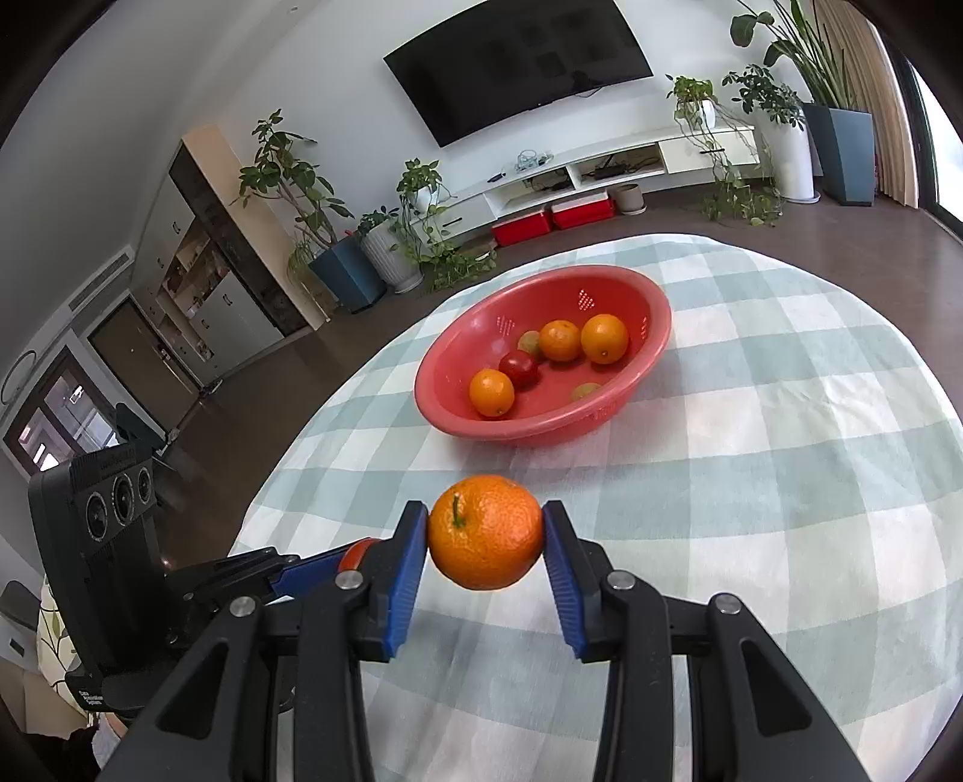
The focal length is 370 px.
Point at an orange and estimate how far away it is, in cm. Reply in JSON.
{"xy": [486, 531], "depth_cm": 10.8}
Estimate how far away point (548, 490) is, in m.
0.225
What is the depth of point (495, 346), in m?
0.335
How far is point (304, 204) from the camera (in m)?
2.177
